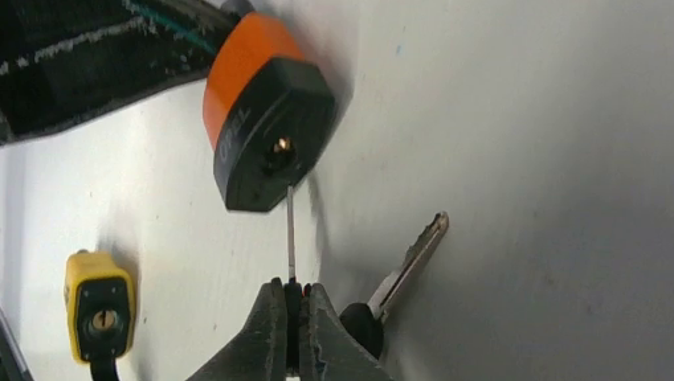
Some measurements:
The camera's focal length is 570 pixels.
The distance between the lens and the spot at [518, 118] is 0.12 m.
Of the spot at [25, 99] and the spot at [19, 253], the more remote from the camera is the spot at [19, 253].
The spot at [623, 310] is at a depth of 0.10 m.
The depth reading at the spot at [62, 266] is 0.38 m.
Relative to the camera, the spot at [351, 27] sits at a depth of 0.16 m.
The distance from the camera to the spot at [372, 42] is 0.15 m.
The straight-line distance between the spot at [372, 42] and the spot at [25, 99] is 0.10 m.
